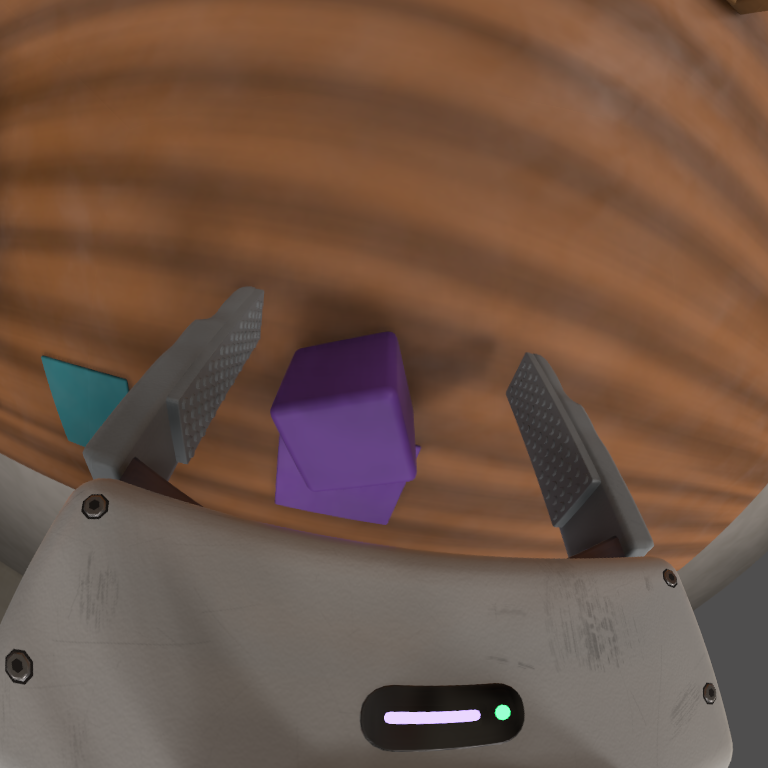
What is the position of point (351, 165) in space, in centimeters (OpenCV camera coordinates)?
(-1.3, -8.5, 13.0)

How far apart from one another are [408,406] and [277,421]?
5.9 centimetres

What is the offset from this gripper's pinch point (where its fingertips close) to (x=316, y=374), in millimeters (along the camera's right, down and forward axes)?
(-31, 12, 5)

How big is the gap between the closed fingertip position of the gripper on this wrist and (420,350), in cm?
3.4

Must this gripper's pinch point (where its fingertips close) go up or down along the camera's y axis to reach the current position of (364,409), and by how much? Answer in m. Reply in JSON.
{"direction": "down", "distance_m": 0.025}

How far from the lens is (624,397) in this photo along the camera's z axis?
0.623 feet

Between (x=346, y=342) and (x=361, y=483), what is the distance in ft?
0.205

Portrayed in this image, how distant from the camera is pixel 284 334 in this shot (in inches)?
6.83

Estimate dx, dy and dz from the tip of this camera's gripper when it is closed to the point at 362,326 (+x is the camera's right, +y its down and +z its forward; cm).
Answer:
(-1.4, -1.1, 2.5)

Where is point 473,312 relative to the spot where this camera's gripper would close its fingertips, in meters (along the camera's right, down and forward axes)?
(0.037, -0.017, 0.020)

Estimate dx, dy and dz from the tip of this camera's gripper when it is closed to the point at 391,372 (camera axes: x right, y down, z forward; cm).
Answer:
(-0.1, 1.1, -0.5)

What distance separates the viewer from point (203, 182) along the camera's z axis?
0.432 feet

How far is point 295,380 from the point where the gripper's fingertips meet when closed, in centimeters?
4.2

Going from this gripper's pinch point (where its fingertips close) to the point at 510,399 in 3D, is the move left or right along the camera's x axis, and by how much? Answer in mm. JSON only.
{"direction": "right", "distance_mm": 48}

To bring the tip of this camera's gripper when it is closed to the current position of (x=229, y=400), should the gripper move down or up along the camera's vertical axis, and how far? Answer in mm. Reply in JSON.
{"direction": "down", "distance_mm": 25}

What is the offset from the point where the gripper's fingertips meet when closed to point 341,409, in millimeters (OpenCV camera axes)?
(-19, 25, -11)

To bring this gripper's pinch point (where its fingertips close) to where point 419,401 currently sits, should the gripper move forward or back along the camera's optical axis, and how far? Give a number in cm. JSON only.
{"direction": "forward", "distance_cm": 4.9}

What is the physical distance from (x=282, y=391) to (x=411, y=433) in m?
0.057

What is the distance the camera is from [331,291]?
6.34 inches

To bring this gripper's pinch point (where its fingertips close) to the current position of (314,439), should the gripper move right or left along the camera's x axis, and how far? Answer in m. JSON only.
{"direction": "left", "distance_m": 0.031}
